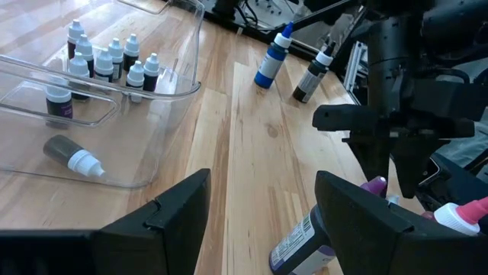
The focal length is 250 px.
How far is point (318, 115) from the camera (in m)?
0.28
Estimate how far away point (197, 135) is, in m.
0.29
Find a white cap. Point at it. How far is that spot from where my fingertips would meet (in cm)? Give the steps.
Where the fingertips would meet: at (269, 183), depth ≈ 11.0 cm
White cap: at (84, 163), depth ≈ 19.1 cm
Ahead = object depth − fingertip depth = 19.1 − 11.0 = 8.1 cm
Right of the fingertips ≈ -13.6 cm
Down from the fingertips ≈ 0.0 cm
Distance = √(ahead² + right² + down²) = √(8.1² + (-13.6)² + 0.0²) = 15.8 cm
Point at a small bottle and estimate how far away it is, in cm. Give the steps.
Position in the image: (62, 149)
Opposite edges: (47, 140), (103, 174)
Span in pixels = √((103 − 47)² + (174 − 140)²) = 66 px
Physical span ≈ 5.0 cm
Depth = focal length × physical span / span in pixels = 250 × 5.0 / 66 = 18.9 cm
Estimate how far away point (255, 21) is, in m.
0.72
